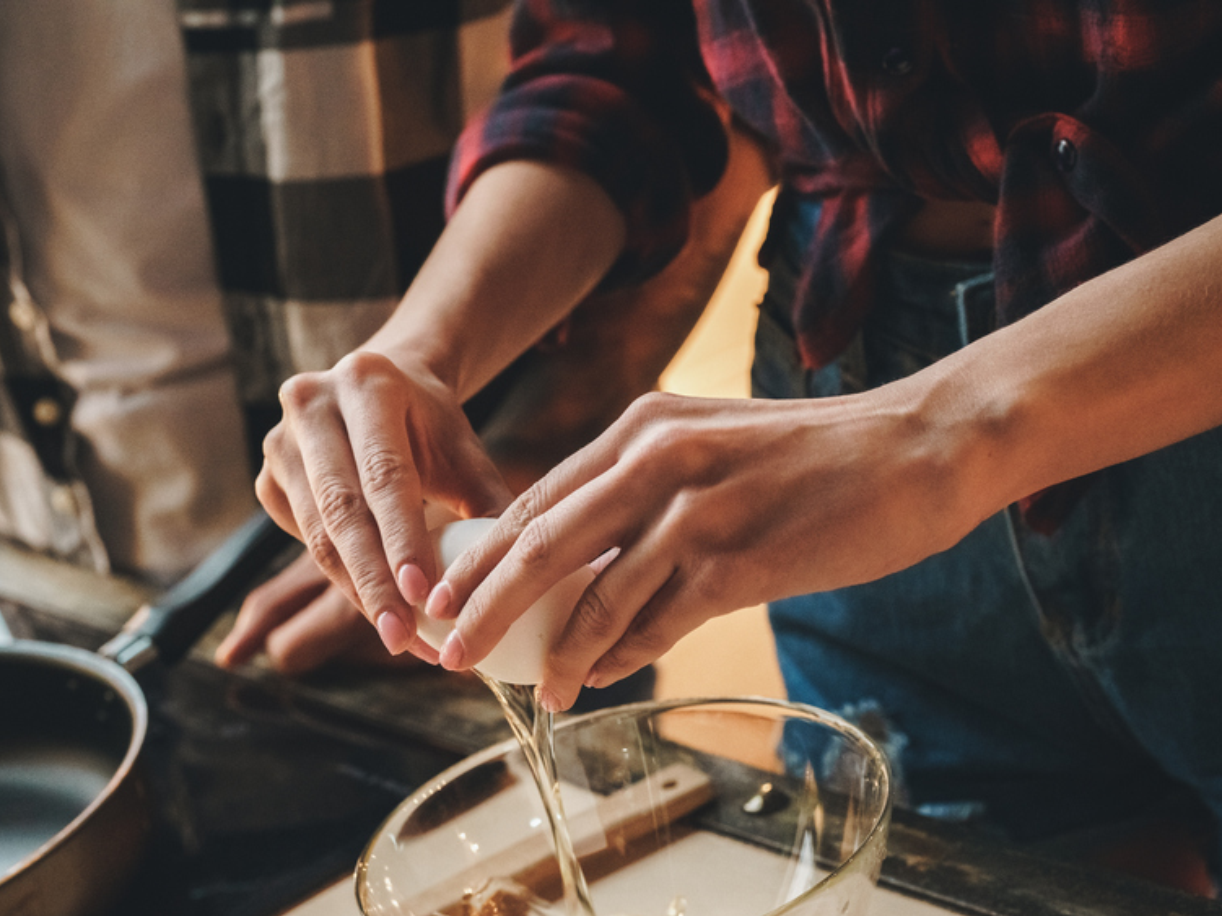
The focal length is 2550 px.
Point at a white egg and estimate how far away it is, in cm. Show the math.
Location: (526, 627)
Endpoints: (433, 540), (549, 649)
Size in pixels = sqrt((549 - 433)**2 + (649 - 540)**2) = 159 px
True size ~ 4.9 cm
Depth = focal length * true size / size in pixels = 2550 * 4.9 / 159 = 78.6 cm
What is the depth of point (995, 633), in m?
1.00
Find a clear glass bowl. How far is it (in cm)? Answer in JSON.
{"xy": [654, 895], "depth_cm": 90.3}
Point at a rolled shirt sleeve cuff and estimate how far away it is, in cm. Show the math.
Location: (602, 155)
Endpoints: (480, 117), (703, 192)
Size in pixels = sqrt((703 - 480)**2 + (192 - 117)**2) = 235 px
True size ~ 9.3 cm
Depth = focal length * true size / size in pixels = 2550 * 9.3 / 235 = 100.9 cm
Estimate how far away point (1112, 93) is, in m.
0.83
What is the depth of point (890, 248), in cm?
96.3
